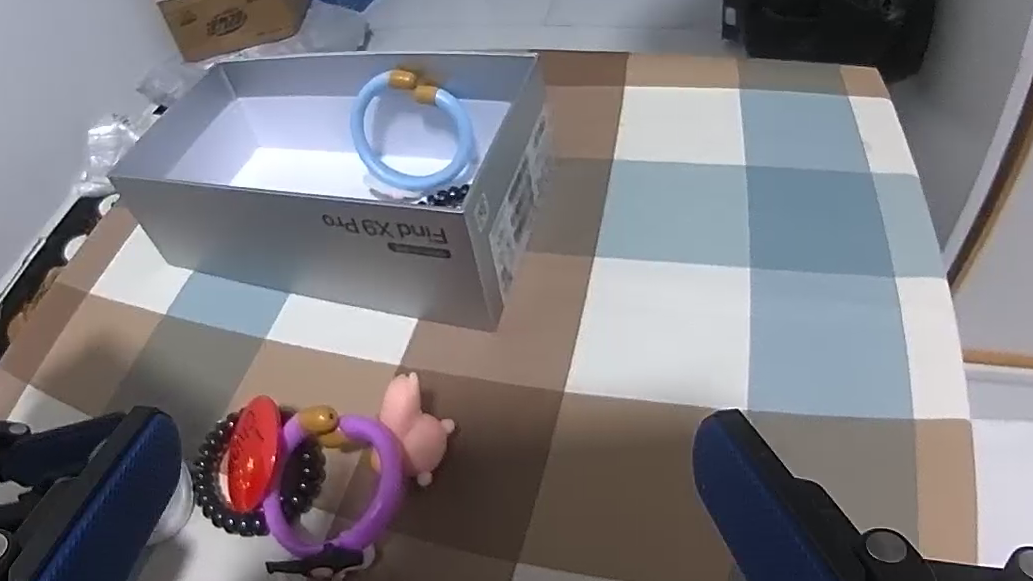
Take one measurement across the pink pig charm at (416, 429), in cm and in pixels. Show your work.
True size ≈ 2.8 cm
Endpoints: (386, 391), (441, 460)
Size in pixels = √((441 − 386)² + (460 − 391)²) = 88 px
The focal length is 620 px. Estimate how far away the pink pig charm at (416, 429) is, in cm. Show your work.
Distance = focal length × true size ÷ size in pixels = 620 × 2.8 ÷ 88 = 19.7 cm
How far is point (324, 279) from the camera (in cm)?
24.8
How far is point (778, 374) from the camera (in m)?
0.186
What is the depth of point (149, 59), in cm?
116.2
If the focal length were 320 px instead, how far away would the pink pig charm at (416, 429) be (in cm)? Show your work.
Distance = focal length × true size ÷ size in pixels = 320 × 2.8 ÷ 88 = 10.2 cm
